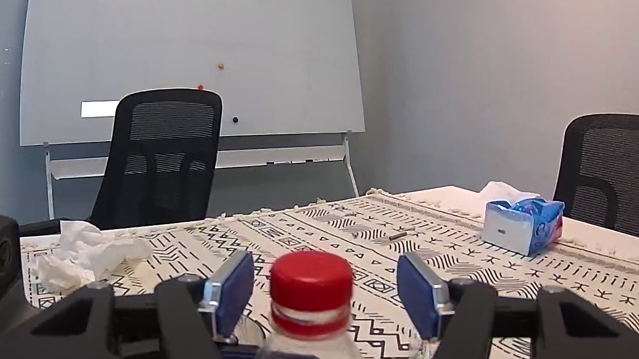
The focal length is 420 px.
Q: Using a camera-centered coordinate system with x right, y down, z forward, where is the tissue pack, in cm?
A: (33.4, 10.3, 63.7)
